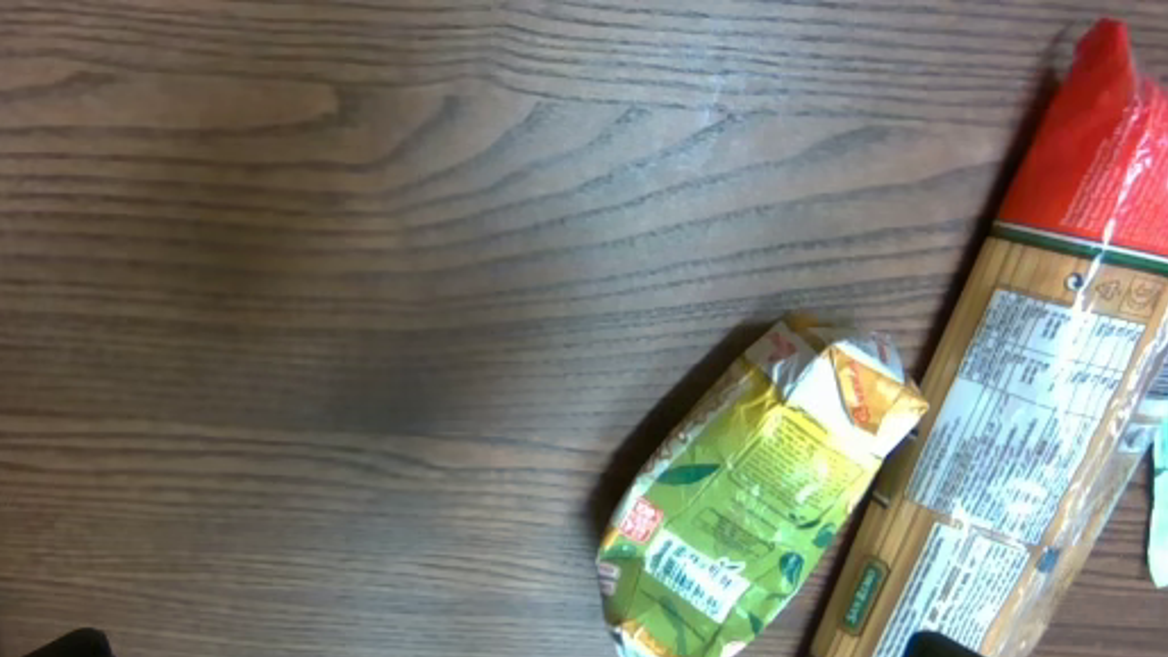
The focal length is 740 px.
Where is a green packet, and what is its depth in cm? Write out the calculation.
Location: (751, 485)
Edges: (669, 437), (822, 552)
Apparent size = √((822 - 669)² + (552 - 437)²) = 191 px
True size ≈ 6.4 cm
Depth = focal length × true size / apparent size = 740 × 6.4 / 191 = 24.8 cm
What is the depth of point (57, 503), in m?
0.295
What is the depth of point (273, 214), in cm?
25.9
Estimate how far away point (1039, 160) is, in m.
0.233
